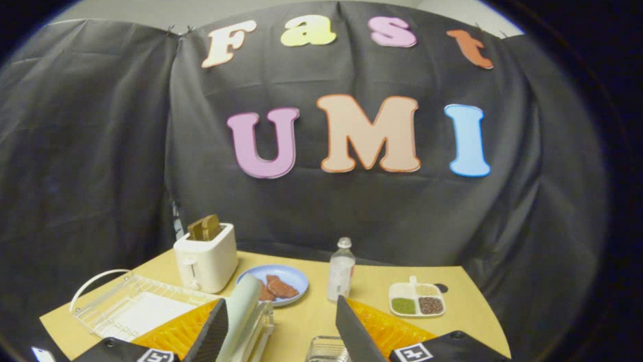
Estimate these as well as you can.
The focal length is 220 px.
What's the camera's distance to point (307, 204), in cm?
89.5 centimetres

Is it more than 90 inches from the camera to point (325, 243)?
no

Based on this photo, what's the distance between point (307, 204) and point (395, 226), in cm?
36.1 centimetres

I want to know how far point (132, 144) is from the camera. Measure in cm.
70.0 centimetres

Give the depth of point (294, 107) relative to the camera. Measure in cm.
87.3 centimetres

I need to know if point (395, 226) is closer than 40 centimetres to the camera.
no

